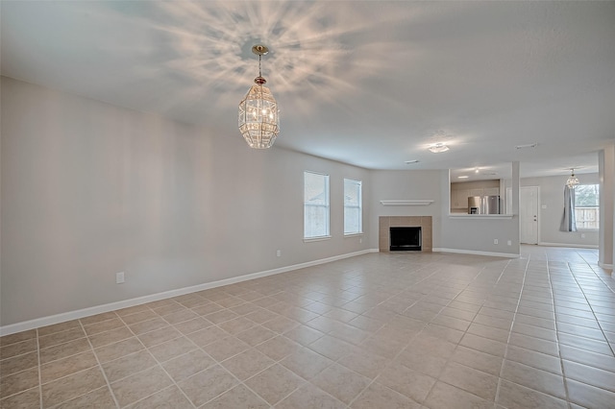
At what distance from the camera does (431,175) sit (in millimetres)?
7691

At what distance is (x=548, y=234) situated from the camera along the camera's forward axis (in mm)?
8953

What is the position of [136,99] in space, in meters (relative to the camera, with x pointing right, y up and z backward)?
(-1.94, 1.20, -2.98)

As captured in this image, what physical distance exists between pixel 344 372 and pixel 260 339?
0.86m

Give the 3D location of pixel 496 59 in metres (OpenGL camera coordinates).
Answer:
(1.54, 1.18, -2.13)

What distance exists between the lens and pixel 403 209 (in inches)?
305

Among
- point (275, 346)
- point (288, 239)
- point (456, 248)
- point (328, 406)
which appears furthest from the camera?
point (456, 248)

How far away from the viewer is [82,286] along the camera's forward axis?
2.90 metres

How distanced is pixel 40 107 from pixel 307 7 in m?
2.94

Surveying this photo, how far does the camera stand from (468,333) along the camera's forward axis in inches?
98.7

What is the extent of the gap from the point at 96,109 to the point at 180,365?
2919mm

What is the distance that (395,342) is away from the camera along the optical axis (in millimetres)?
2348

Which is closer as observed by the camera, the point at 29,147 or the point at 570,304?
the point at 29,147

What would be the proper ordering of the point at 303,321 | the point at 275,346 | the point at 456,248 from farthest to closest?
the point at 456,248 > the point at 303,321 > the point at 275,346

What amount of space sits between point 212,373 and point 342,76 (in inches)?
105

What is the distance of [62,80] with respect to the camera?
8.41 feet

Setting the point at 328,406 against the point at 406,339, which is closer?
the point at 328,406

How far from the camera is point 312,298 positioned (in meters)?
3.53

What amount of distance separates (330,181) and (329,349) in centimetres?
437

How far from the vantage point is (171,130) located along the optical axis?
363 centimetres

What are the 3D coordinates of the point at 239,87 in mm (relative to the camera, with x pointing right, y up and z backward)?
(-692, 1193, -2676)

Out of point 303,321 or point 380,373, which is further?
point 303,321

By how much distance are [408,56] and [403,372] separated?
242cm
